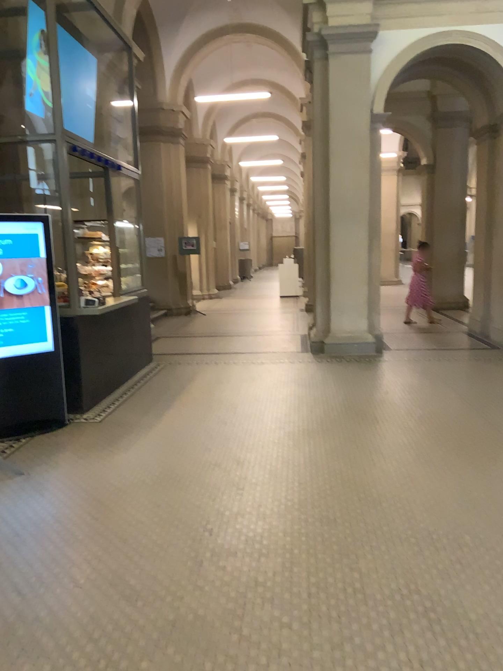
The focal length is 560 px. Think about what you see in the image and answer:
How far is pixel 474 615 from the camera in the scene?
2240 mm

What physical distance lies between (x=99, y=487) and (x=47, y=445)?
41.4 inches

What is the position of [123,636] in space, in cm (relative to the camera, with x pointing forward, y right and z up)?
(218, -51, -118)

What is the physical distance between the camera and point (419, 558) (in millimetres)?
2658

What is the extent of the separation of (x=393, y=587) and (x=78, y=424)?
328 centimetres

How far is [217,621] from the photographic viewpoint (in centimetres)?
225

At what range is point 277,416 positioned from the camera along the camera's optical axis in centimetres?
491

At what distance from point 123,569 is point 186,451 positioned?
1555mm

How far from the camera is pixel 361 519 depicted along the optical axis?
10.0 feet

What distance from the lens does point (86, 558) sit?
274 cm

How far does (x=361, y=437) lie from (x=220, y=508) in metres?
1.51

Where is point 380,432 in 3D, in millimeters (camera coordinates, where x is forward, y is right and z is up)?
(4418, 1007, -782)

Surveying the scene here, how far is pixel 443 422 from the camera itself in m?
4.59

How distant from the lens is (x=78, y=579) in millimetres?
2572

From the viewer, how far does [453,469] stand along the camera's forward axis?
3.68 meters

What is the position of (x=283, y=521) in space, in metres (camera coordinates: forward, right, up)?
(3.05, 0.17, -1.03)

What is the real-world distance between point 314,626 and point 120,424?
3.00 metres
